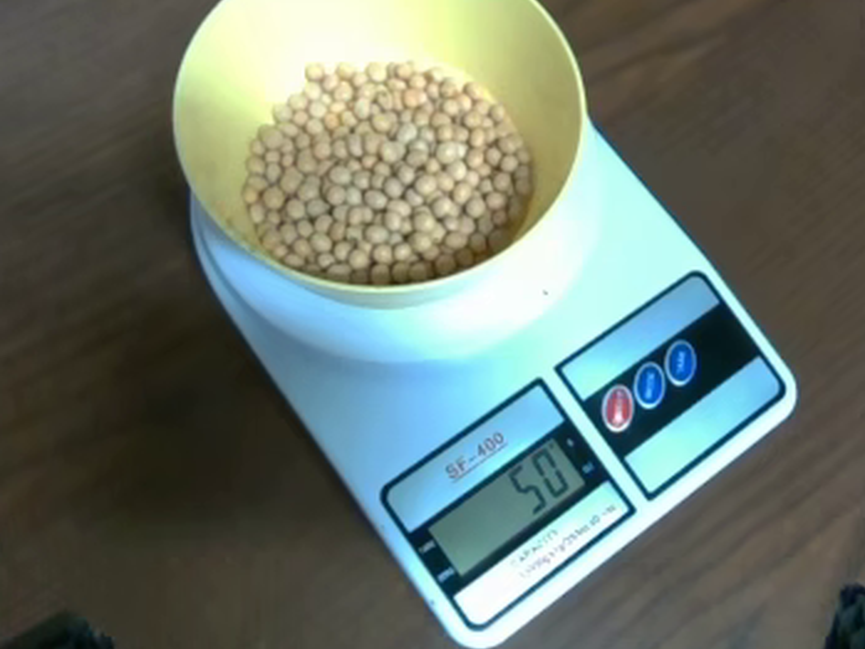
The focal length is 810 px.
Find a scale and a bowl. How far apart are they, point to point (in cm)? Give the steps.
Scale: at (663, 273), depth ≈ 29.1 cm
Bowl: at (377, 26), depth ≈ 27.2 cm
Gap across the image ≈ 13.0 cm
Depth gap = 29.1 - 27.2 = 1.9 cm
Distance = √(gap across the image² + depth gap²) = √(13.0² + 1.9²) = 13.1 cm
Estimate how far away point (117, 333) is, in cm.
29.1
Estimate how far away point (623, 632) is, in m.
0.27
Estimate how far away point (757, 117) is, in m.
0.34
